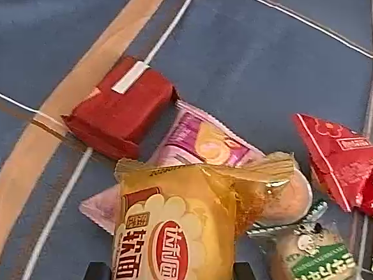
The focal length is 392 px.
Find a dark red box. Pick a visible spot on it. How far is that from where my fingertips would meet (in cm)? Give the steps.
Where the fingertips would meet: at (164, 274), depth ≈ 13.1 cm
Dark red box: at (120, 105), depth ≈ 24.5 cm
Ahead = object depth − fingertip depth = 24.5 − 13.1 = 11.4 cm
Right of the fingertips ≈ -2.8 cm
Down from the fingertips ≈ -7.7 cm
Total distance = √(ahead² + right² + down²) = √(11.4² + (-2.8)² + (-7.7)²) = 14.0 cm
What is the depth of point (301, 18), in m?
0.36
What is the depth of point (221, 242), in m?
0.12
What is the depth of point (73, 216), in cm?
22.9
